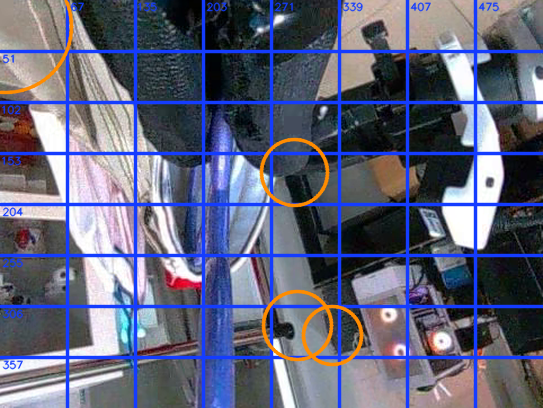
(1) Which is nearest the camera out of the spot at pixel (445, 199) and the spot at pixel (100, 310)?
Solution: The spot at pixel (445, 199)
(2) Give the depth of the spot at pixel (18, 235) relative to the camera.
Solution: Approx. 107.8 cm
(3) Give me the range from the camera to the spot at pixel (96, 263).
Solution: Approx. 56.6 cm
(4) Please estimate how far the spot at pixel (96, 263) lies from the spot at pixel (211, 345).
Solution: Approx. 53.4 cm
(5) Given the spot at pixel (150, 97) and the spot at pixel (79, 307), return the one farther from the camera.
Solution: The spot at pixel (79, 307)
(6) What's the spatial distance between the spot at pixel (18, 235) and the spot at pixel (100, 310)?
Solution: Approx. 28.2 cm
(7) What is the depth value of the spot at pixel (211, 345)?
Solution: Approx. 7.8 cm
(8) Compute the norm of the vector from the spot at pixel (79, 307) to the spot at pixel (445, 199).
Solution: Approx. 100.8 cm
